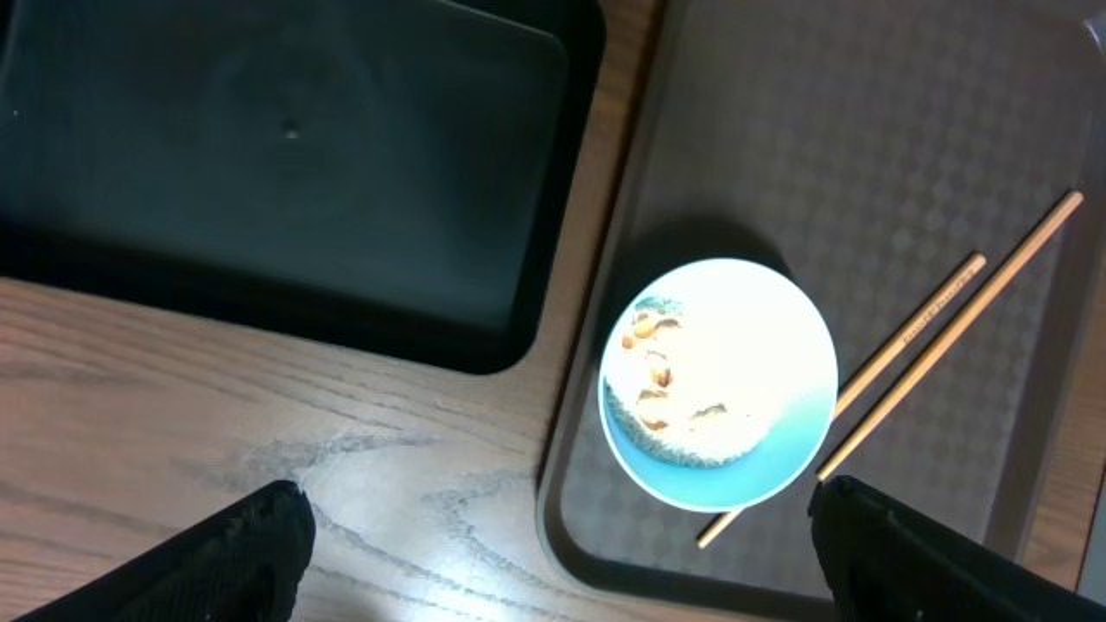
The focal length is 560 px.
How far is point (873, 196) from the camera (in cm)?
32.4
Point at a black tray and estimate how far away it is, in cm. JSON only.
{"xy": [260, 156], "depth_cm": 26.9}
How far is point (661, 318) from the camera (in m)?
0.295
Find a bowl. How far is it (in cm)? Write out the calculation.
Pixel: (718, 384)
Endpoints: (632, 301), (800, 469)
Apparent size = √((800 - 632)² + (469 - 301)²) = 238 px
Real size ≈ 11.8 cm
Depth = focal length × real size / apparent size = 560 × 11.8 / 238 = 27.8 cm
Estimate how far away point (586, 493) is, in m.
0.304
